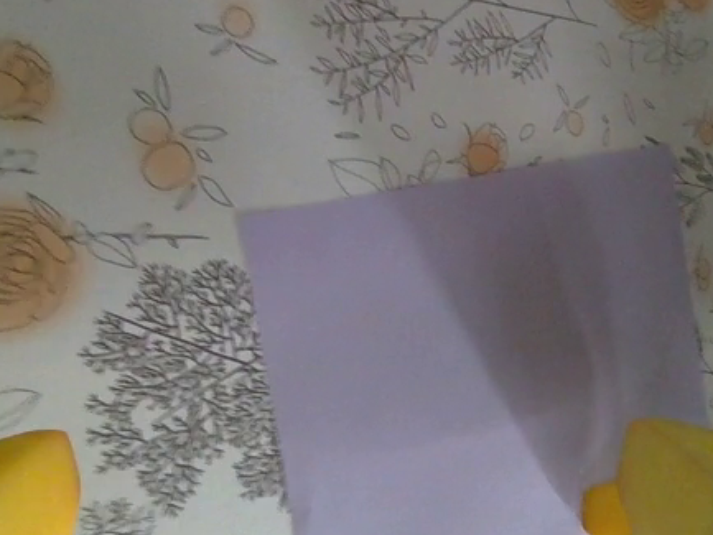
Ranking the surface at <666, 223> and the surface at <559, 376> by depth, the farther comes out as the surface at <666, 223>.
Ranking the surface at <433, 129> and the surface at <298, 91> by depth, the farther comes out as the surface at <433, 129>.
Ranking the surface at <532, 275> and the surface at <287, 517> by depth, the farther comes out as the surface at <532, 275>.
